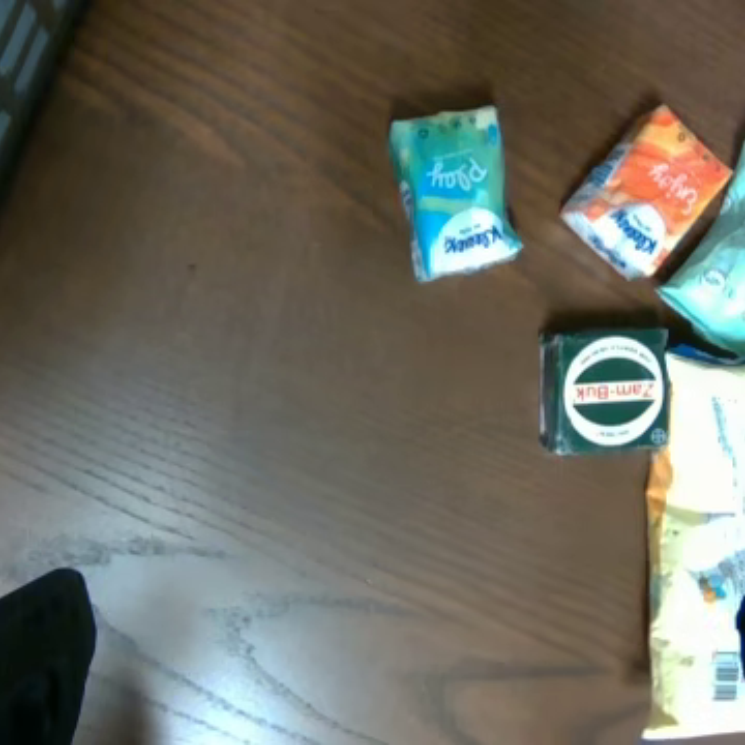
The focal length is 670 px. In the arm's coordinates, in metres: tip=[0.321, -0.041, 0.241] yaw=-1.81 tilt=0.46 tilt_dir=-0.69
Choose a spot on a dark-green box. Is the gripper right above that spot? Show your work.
Dark-green box: pixel (605, 369)
Where the gripper would land: (306, 419)
Gap right in the picture ≈ 0.148 m
Gap up in the picture ≈ 0.027 m
Picture right, in the arm's axes = (cos(yaw), sin(yaw)) = (cos(-1.81), sin(-1.81)) = (-0.237, -0.972)
Picture up, in the arm's axes = (-sin(yaw), cos(yaw)) = (0.972, -0.237)
Move = gap right × picture right + gap up × picture up = 0.148 × (-0.237, -0.972) + 0.027 × (0.972, -0.237) = (-0.009, -0.150) m
Target = tip + move = (0.321, -0.041) + (-0.009, -0.150) = (0.312, -0.191) m
Distance to move = √((-0.009)² + (-0.150)²) = 0.150 m
Lined up (within 0.02 m)? 0.150 ≥ 0.02, so no
